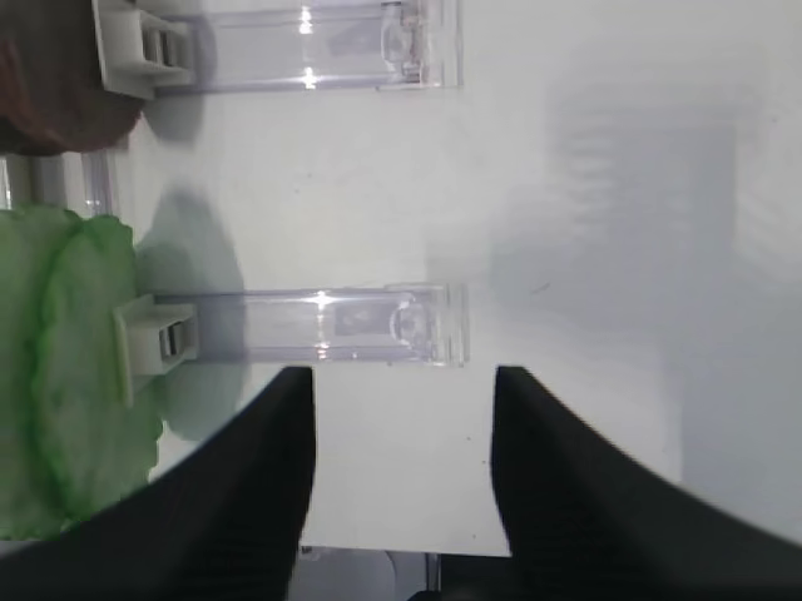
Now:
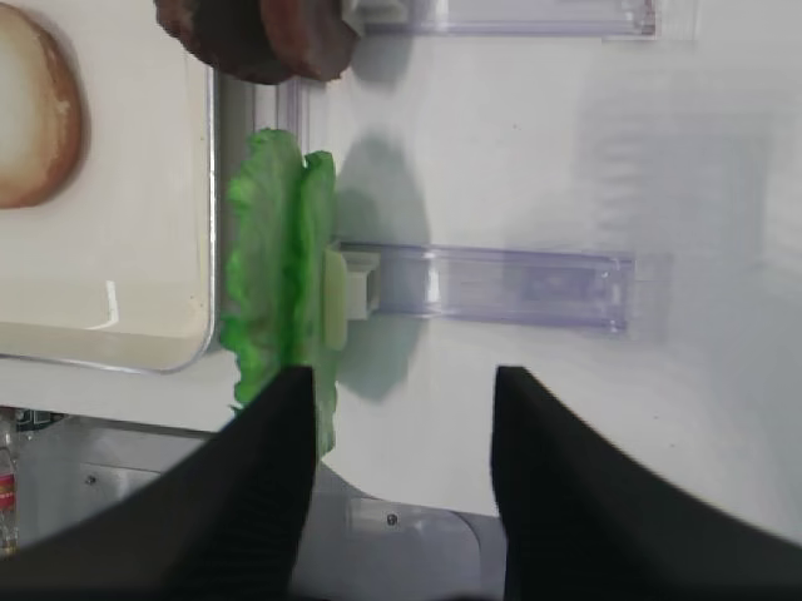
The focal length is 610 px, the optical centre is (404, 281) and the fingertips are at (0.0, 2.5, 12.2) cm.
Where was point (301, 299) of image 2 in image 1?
[40, 370]
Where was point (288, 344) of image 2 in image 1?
[31, 419]
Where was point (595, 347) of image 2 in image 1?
[411, 377]
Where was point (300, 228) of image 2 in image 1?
[45, 298]
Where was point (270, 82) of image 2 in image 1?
[48, 153]
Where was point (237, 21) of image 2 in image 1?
out of view
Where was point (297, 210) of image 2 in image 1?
[47, 280]
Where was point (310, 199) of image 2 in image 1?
[62, 267]
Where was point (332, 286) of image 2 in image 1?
[120, 344]
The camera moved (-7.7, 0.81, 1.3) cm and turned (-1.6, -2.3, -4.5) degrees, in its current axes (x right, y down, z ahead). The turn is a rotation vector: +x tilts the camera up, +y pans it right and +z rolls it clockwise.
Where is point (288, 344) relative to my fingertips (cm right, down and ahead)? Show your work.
Same point in image 1: (31, 419)
Lens distortion: small
Without the rotation = (31, 419) rotated by (1.6, 2.3, 4.5) degrees = (57, 370)
Parallax in x = 57 - 288 = -231 px
Pixels from centre = 57 - 404 = -347 px
Depth = (focal length · move right - pixels from centre · move ahead) / parallax = (610 · (-7.7) - (-347) · 1.3) / (-231) = (-4697 - (-451.1)) / (-231) = -4245.9 / (-231) = 18.4 cm
Right of the camera = (x - centre x) · depth / focal length = (288 - 404) · 18.4 / 610 = -3.5 cm
Down from the camera = (y - centre y) · depth / focal length = (344 - 281) · 18.4 / 610 = 1.9 cm
Offset = (right, down, depth) - fingertips = (-3.5, 1.9, 18.4) - (0.0, 2.5, 12.2) = (-3.5, -0.6, 6.2) cm
Between the fingers? no
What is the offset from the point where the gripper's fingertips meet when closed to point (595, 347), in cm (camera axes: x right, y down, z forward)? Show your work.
Same point in image 1: (411, 377)
Lens distortion: small
Without the rotation = (411, 377) rotated by (1.6, 2.3, 4.5) degrees = (429, 361)
Parallax in x = 429 - 595 = -166 px
Pixels from centre = 429 - 404 = 25 px
Depth = (focal length · move right - pixels from centre · move ahead) / parallax = (610 · (-7.7) - 25 · 1.3) / (-166) = (-4697 - 32.5) / (-166) = -4729.5 / (-166) = 28.5 cm
Right of the camera = (x - centre x) · depth / focal length = (595 - 404) · 28.5 / 610 = 8.9 cm
Down from the camera = (y - centre y) · depth / focal length = (347 - 281) · 28.5 / 610 = 3.1 cm
Offset = (right, down, depth) - fingertips = (8.9, 3.1, 28.5) - (0.0, 2.5, 12.2) = (8.9, 0.6, 16.3) cm
Between the fingers? no
